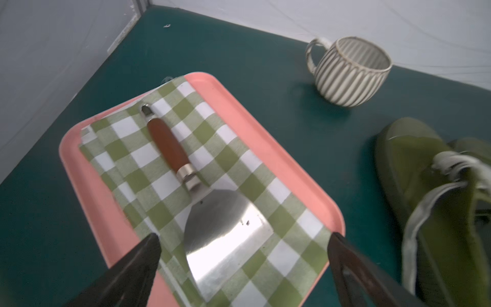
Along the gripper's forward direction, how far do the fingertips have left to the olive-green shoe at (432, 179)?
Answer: 0.105m
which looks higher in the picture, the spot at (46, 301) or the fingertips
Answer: the fingertips
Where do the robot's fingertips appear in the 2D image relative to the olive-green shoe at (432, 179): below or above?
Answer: below
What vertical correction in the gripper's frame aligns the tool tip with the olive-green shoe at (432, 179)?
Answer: 0.035m down
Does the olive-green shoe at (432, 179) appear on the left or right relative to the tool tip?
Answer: right
